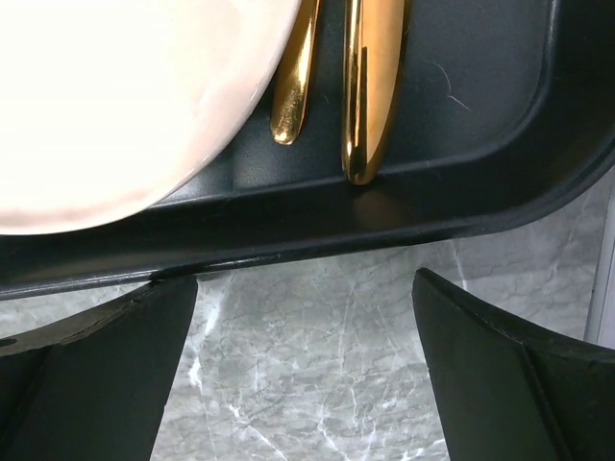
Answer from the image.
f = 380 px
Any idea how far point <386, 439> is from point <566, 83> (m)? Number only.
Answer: 0.19
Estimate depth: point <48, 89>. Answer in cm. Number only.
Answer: 11
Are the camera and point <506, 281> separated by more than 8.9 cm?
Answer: yes
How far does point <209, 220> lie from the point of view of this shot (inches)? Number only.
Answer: 5
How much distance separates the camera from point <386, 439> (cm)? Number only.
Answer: 21
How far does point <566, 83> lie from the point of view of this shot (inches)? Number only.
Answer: 4
